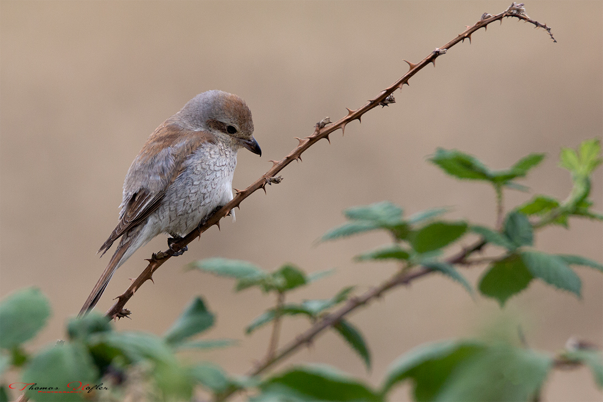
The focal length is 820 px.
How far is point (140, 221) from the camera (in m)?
0.469
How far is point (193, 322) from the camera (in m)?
0.228
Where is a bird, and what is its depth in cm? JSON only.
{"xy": [179, 177], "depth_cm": 48.4}
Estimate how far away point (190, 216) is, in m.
0.480
